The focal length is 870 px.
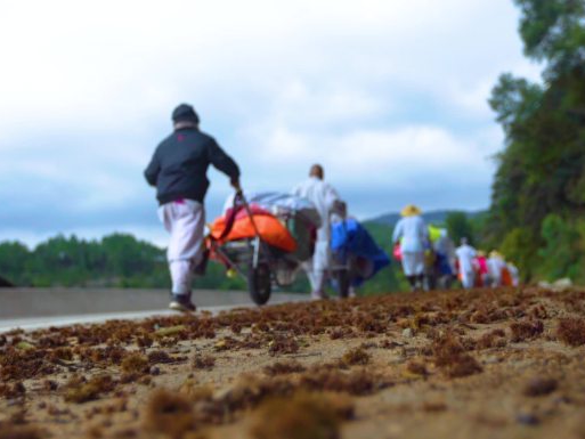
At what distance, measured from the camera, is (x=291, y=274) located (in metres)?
12.9

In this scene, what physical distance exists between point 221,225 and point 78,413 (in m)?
9.07

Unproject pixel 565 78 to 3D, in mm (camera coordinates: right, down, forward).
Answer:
(10946, -5683, 34553)

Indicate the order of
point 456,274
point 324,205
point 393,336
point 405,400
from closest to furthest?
point 405,400, point 393,336, point 324,205, point 456,274

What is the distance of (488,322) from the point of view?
4.85m

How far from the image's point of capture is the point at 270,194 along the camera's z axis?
40.3ft

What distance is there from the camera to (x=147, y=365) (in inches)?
148

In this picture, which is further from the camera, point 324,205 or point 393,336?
point 324,205

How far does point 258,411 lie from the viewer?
2.16m

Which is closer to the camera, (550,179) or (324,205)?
(324,205)

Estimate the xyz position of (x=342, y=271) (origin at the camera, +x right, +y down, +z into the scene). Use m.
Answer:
(0.87, 0.91, 15.04)

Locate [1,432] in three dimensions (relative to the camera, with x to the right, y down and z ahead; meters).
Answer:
(-0.75, 0.55, 2.29)

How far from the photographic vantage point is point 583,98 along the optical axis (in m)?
34.0

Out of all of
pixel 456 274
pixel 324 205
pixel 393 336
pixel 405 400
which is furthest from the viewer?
pixel 456 274

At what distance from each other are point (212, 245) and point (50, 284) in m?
40.0

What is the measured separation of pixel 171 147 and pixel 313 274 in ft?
14.7

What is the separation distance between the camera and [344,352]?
12.4 feet

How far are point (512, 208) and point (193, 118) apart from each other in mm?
41012

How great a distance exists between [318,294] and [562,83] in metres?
24.4

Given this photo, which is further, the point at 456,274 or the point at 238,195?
the point at 456,274

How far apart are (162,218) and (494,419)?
8582mm

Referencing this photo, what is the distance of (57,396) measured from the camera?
3.24 m

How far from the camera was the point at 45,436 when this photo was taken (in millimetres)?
2308
